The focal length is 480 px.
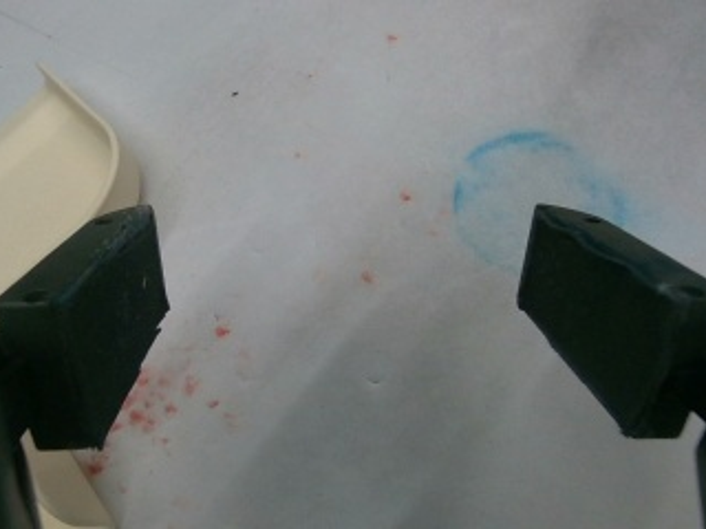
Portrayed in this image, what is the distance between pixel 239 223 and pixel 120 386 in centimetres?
8.1

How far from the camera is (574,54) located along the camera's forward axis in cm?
16.3

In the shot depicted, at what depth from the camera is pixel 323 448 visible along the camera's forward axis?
0.121m

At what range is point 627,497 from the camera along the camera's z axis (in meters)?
0.107

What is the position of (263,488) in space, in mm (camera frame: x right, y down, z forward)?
(-23, 57, 119)

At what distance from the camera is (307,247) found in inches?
5.84

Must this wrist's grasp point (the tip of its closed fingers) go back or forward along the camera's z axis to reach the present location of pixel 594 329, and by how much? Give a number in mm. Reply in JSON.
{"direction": "back", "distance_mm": 28}

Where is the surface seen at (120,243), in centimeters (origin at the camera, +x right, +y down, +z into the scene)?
(-4.3, -0.4, 8.5)

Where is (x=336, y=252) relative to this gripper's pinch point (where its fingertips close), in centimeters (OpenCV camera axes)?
(-0.2, 0.1, 3.8)

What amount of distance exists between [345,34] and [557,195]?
10.4cm

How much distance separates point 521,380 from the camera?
12.1 centimetres

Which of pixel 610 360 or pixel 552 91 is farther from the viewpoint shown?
pixel 552 91

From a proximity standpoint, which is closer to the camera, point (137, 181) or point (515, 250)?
point (515, 250)

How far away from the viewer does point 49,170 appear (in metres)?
0.181

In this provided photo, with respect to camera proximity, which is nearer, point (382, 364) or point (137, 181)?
point (382, 364)

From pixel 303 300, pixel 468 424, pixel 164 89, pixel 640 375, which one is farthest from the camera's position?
pixel 164 89

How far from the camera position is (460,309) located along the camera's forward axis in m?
0.132

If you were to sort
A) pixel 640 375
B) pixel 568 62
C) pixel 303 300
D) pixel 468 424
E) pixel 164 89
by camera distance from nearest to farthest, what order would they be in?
pixel 640 375
pixel 468 424
pixel 303 300
pixel 568 62
pixel 164 89

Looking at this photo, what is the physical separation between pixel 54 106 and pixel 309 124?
0.373 feet

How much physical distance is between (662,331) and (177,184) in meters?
0.152

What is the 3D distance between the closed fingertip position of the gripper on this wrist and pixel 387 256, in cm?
3.7

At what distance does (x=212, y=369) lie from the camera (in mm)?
136

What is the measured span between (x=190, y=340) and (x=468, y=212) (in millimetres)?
91

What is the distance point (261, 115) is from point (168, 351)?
9.2cm

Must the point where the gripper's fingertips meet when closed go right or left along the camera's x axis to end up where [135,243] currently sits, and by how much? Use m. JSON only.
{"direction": "left", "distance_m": 0.040}

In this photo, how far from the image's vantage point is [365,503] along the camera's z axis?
0.114 metres

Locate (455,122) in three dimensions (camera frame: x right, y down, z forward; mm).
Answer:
(33, -47, 159)
